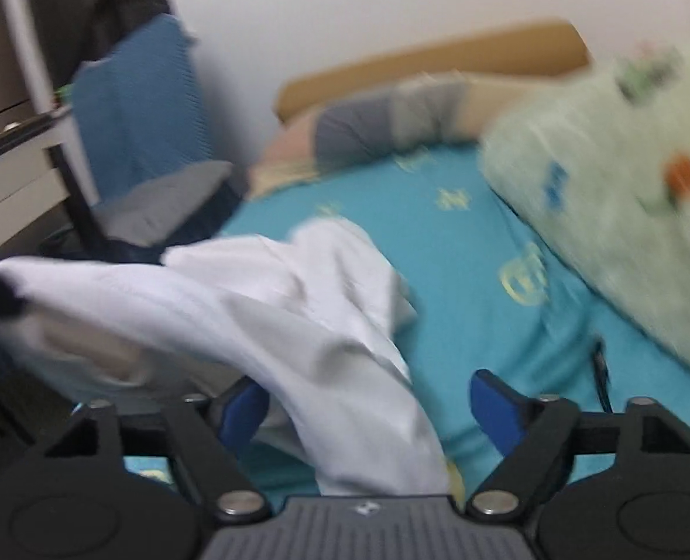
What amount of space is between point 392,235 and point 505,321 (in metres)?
0.218

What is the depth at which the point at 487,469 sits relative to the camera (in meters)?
0.235

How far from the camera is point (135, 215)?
3.052 ft

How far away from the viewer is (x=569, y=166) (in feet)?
1.191

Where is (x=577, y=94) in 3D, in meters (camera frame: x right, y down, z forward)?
(0.241, -0.194, 0.376)

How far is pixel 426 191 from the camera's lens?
0.620m

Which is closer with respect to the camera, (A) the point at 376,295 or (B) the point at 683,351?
(B) the point at 683,351

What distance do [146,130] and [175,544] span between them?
1.384m

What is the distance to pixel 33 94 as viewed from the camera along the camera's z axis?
1.469 m

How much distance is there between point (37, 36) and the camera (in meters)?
1.387

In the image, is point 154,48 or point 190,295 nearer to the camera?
point 190,295

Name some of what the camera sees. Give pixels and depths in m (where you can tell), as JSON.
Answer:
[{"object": "green blanket", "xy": [672, 204], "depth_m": 0.251}, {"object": "dark cable", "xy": [600, 373]}]

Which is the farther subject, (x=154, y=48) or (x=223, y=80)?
(x=223, y=80)

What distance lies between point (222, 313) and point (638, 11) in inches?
49.23

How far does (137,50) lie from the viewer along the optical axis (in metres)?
1.070

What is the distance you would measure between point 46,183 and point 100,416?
0.890 m

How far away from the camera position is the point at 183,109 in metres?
1.100

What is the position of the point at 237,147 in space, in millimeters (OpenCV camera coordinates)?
(-357, -434, 1351)
